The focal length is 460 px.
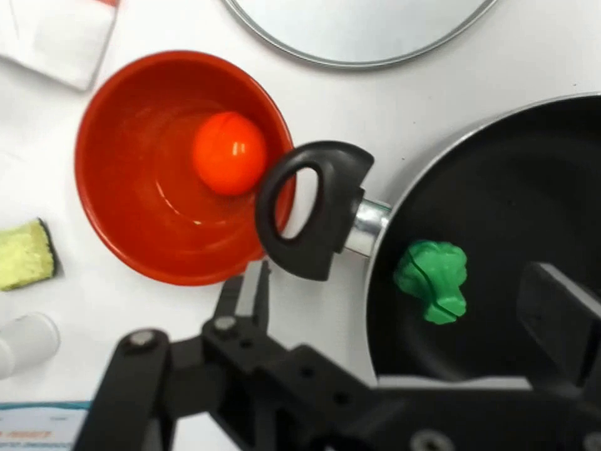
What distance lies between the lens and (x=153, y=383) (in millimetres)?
93

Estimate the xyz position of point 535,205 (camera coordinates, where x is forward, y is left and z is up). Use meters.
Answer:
(0.337, -0.173, 0.015)

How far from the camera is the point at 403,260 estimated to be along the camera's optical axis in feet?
1.089

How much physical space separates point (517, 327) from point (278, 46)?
11.02 inches

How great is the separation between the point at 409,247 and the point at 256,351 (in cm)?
24.7

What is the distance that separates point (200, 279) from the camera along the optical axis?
33.1 centimetres

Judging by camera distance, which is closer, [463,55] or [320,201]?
[320,201]

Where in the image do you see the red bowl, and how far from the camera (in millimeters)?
(137,187), 371 millimeters

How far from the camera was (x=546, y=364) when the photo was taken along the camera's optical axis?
1.149 ft

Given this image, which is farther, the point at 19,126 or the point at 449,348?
the point at 19,126

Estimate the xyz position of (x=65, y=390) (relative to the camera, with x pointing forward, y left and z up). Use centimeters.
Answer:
(43.3, 22.0, -15.5)

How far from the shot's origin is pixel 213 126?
33.1 cm

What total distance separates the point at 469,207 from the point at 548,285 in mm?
209

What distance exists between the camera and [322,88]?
35.2 centimetres

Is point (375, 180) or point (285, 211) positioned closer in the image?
point (285, 211)

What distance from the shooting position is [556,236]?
0.337 meters

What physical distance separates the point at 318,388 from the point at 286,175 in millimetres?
181

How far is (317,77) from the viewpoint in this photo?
35.2 cm
